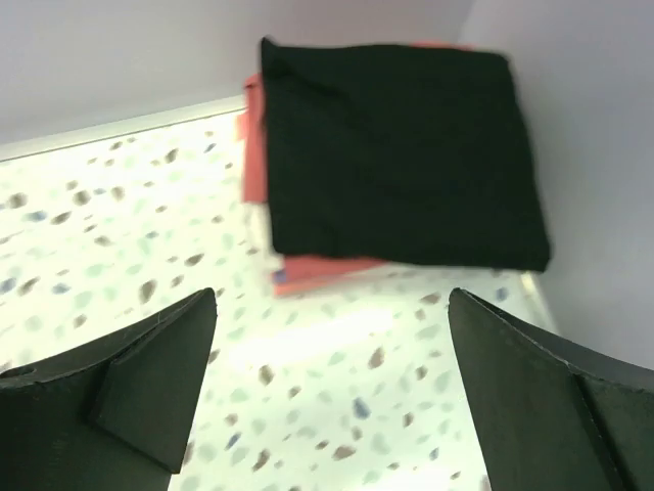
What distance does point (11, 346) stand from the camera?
40.6 centimetres

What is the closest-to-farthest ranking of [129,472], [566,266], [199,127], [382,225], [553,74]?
[129,472] < [382,225] < [553,74] < [566,266] < [199,127]

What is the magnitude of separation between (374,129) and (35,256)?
1.272 feet

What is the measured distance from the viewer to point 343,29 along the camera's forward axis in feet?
1.520

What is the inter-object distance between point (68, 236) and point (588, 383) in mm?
507

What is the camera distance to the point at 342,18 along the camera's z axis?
0.450m

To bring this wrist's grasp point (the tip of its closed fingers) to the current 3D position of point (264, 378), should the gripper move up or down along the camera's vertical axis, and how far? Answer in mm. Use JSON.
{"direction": "down", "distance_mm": 112}

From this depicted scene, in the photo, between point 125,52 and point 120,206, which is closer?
point 125,52

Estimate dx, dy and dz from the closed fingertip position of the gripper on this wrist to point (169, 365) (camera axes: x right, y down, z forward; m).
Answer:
(-0.043, 0.013, -0.042)

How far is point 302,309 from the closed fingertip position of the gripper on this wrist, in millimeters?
291

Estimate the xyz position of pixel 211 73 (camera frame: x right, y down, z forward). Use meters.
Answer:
(-0.145, -0.208, 0.465)

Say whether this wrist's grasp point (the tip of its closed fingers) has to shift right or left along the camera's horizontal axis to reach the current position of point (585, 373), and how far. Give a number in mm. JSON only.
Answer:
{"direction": "right", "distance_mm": 47}

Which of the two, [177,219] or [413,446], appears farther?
[177,219]

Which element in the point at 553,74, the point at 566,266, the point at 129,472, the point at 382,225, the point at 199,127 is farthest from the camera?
the point at 199,127

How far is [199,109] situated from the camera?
49.9cm

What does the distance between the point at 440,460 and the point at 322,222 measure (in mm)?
266

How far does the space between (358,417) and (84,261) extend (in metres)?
0.338

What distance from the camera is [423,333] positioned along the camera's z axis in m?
0.435

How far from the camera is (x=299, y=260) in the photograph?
1.178 ft

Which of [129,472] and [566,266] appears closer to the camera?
[129,472]

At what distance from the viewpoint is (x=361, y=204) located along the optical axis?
35.9 centimetres

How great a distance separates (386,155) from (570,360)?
31.1 cm

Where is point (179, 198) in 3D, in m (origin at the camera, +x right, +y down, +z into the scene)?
(-0.180, -0.061, 0.463)

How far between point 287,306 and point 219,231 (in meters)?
0.116

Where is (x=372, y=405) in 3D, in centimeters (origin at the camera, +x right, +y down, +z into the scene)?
(3.8, 15.7, 41.1)

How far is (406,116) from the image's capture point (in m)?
0.386

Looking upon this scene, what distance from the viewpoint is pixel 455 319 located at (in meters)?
0.140
